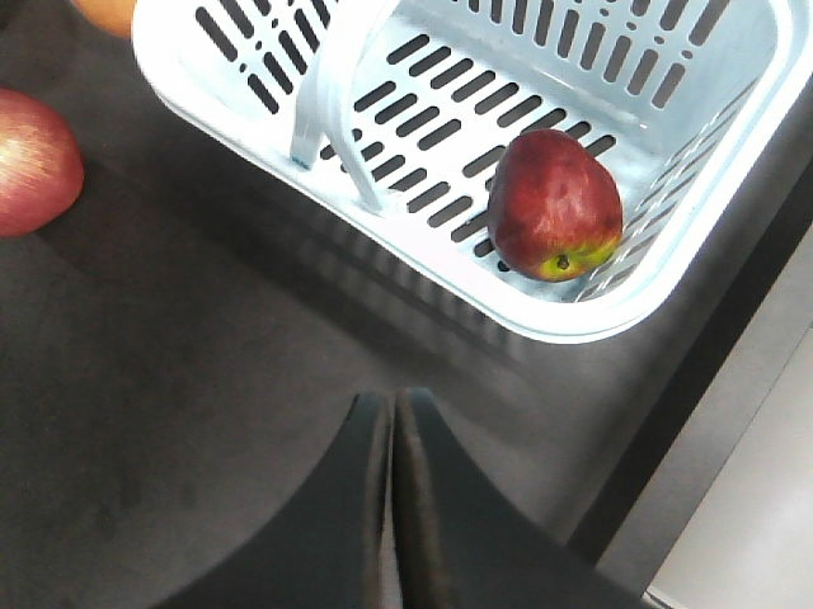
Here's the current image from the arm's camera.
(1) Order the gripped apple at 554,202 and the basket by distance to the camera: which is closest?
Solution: gripped apple
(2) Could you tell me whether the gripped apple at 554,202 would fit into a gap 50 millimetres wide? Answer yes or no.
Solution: No.
